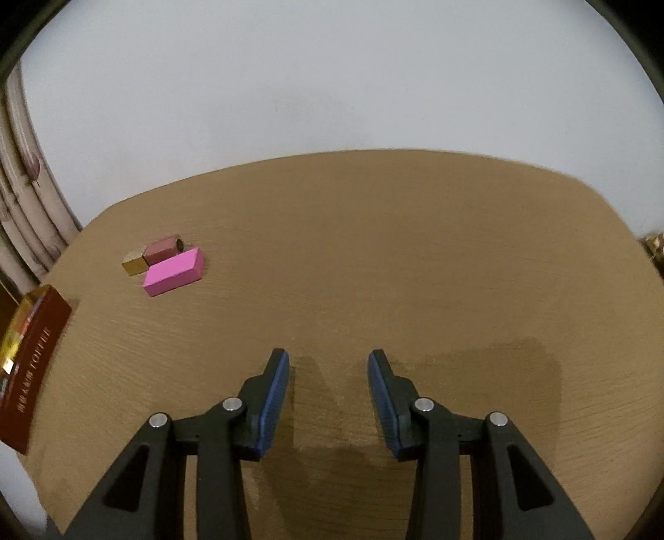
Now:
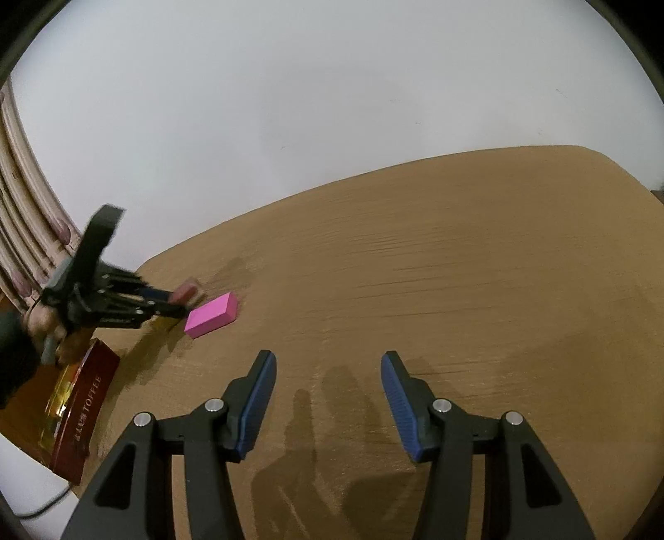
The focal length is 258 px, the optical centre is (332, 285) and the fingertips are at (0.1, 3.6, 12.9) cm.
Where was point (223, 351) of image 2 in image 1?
[185, 313]
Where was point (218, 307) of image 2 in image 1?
[184, 263]
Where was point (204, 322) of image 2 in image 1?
[167, 278]
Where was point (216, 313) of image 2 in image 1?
[181, 270]
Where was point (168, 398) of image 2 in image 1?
[122, 361]
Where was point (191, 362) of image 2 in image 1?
[148, 321]
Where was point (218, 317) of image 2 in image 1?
[182, 275]
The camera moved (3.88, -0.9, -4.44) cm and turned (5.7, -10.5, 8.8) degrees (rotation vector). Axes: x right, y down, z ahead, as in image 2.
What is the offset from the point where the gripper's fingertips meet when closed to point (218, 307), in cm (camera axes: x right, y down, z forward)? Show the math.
Same point in image 1: (184, 263)
Lens distortion: too large to triangulate
Depth ≈ 22.6 cm
Right of the camera ≈ -10.7 cm
Down from the camera ≈ 2.1 cm
From the fingertips = (right, down, depth) - fingertips = (-10.7, 2.1, 22.6) - (0.1, 3.6, 12.9) = (-10.8, -1.5, 9.7) cm
Is that point where the fingertips would close? no
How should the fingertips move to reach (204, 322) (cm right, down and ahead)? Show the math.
Same point in image 1: (167, 278)
Lens distortion: too large to triangulate
Depth ≈ 22.0 cm
Right of the camera ≈ -12.0 cm
Down from the camera ≈ 3.5 cm
From the fingertips = (right, down, depth) - fingertips = (-12.0, 3.5, 22.0) - (0.1, 3.6, 12.9) = (-12.1, -0.1, 9.1) cm
Is that point where the fingertips would close? no
